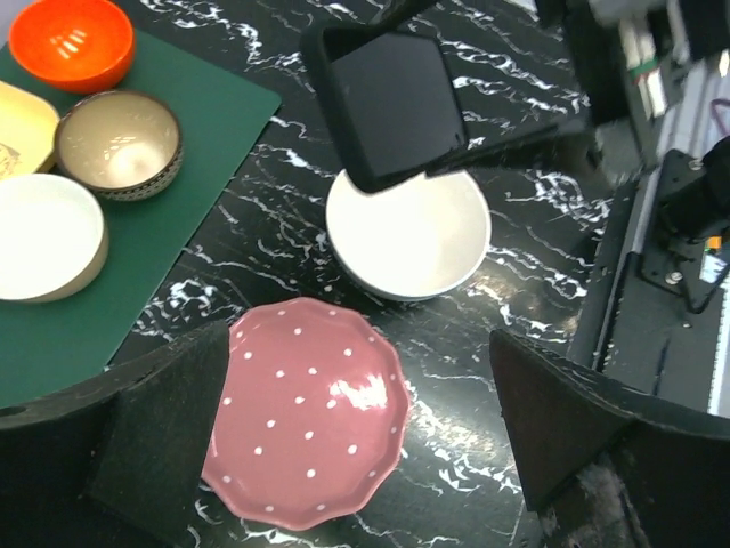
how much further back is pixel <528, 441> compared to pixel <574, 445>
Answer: Approximately 2.4 cm.
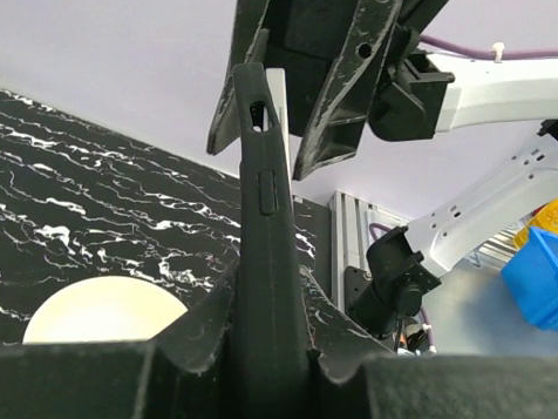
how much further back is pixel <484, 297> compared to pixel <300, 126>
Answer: Approximately 52.0 cm.
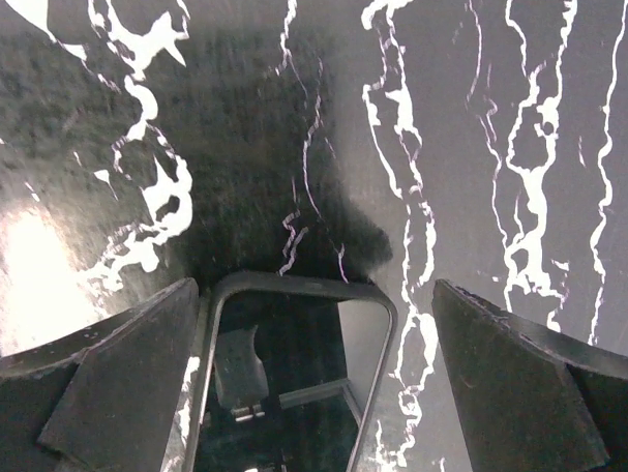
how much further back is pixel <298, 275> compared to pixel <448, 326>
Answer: Approximately 3.0 cm.
